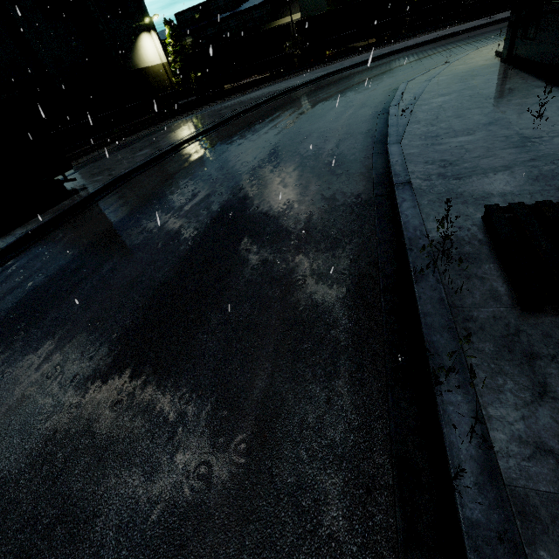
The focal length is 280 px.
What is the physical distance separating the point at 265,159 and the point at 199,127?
10.4m

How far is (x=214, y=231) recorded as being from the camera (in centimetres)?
673

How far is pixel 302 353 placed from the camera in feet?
11.6

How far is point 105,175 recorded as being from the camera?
1339 centimetres

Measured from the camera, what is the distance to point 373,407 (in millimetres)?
2852

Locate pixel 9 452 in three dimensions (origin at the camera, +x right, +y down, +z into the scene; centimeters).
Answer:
(-334, 214, 346)

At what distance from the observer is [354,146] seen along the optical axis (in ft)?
29.5

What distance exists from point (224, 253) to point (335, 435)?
162 inches

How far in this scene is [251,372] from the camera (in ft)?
11.5

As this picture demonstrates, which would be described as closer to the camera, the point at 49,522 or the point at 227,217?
the point at 49,522

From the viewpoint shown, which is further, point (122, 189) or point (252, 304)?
point (122, 189)

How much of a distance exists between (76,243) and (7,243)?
2.75 m

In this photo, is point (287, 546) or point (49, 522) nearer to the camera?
point (287, 546)

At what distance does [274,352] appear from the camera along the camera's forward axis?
365 centimetres

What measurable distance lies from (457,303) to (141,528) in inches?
155

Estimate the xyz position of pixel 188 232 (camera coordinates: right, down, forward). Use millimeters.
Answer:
(-2299, -1177, 7039)

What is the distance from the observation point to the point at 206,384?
3.53 m

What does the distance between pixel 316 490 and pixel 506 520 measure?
1.34 m

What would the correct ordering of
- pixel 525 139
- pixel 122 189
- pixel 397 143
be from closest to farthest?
1. pixel 525 139
2. pixel 397 143
3. pixel 122 189

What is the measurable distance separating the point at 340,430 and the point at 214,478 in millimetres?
1306

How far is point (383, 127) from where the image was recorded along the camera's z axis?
947 centimetres

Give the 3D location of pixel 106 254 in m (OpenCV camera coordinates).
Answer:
(-4.44, -0.64, 7.20)

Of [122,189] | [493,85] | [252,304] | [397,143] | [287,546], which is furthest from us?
[122,189]
